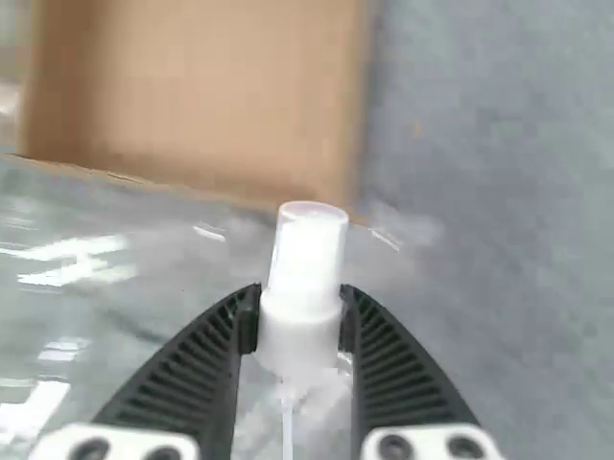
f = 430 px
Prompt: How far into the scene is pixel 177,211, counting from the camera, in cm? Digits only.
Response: 24.7

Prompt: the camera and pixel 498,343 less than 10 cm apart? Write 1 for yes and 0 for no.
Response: 0

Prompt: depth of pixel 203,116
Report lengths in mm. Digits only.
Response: 255

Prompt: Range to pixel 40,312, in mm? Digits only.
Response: 239

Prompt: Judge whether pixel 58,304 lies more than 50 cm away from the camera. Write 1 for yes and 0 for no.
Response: 0

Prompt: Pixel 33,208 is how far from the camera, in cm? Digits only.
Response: 24.2

